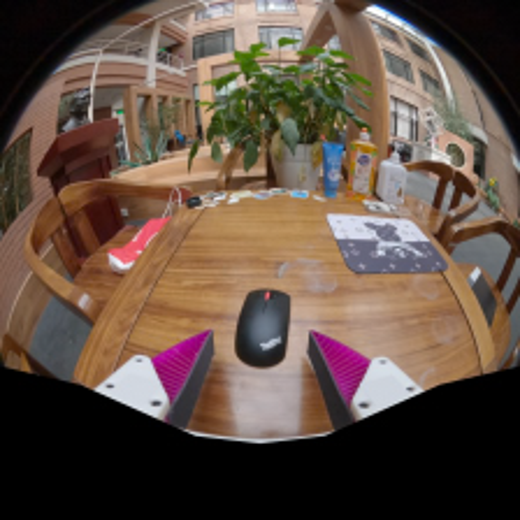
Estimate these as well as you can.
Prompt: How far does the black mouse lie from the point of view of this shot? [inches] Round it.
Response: 8 inches

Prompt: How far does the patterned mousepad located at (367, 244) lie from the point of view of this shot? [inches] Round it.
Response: 14 inches

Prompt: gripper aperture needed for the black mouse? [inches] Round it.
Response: 2 inches

